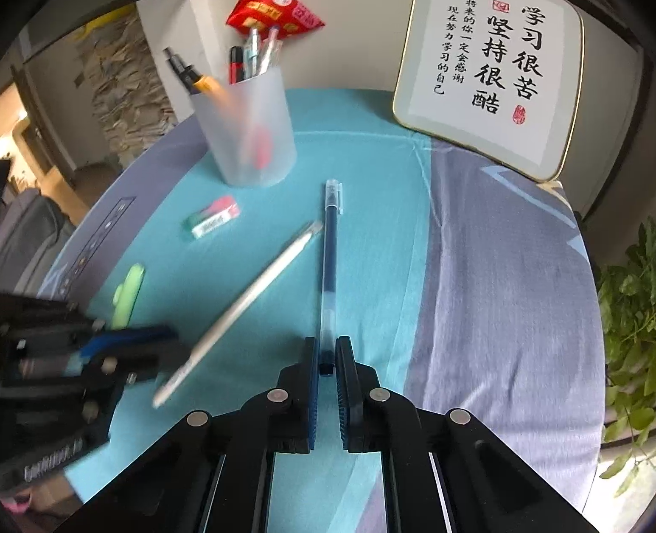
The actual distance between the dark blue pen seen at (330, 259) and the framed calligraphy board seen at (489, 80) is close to 23.6 cm.
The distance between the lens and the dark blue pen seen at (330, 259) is 15.5 cm.
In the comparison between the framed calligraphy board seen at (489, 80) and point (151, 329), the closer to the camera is point (151, 329).
